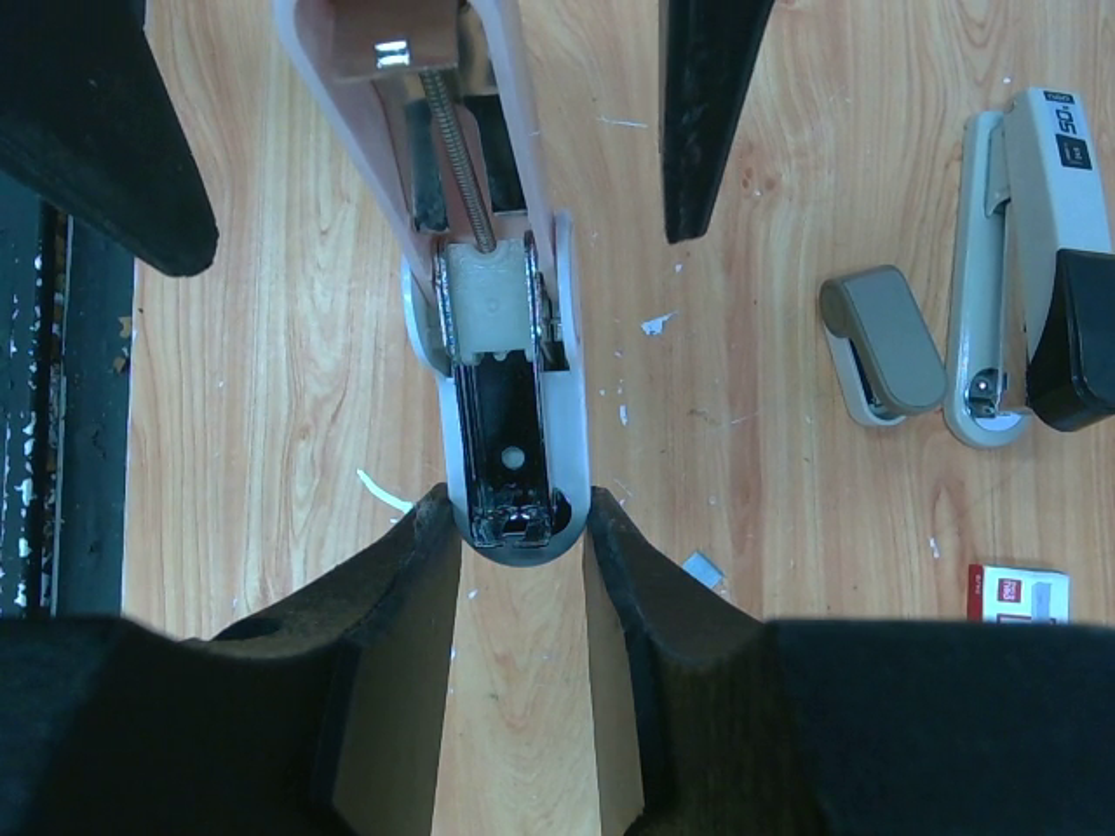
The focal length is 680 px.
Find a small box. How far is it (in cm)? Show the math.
Location: (1007, 596)
Edge pixels: (970, 592), (1069, 597)
Size in the image = sqrt((1069 - 970)^2 + (597 - 592)^2) = 99 px
Real size: about 4.1 cm
Depth = focal length * real size / size in the image = 680 * 4.1 / 99 = 28.2 cm
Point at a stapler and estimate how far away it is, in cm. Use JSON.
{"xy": [1032, 321], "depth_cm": 26.6}
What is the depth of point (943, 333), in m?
0.309
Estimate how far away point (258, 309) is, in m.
0.291
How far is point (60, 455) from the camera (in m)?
0.298
